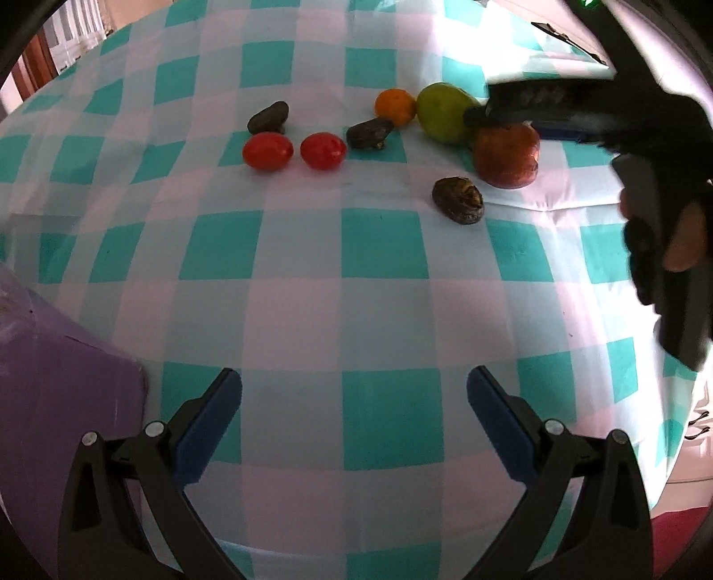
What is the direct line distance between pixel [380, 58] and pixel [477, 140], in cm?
The distance is about 14.9cm.

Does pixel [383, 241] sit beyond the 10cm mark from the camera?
Yes

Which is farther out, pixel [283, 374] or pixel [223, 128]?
The more distant is pixel [223, 128].

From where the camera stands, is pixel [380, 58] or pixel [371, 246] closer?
Pixel [371, 246], by the look of it.

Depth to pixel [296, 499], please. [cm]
11.9cm.

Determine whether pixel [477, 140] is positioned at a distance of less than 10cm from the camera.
No

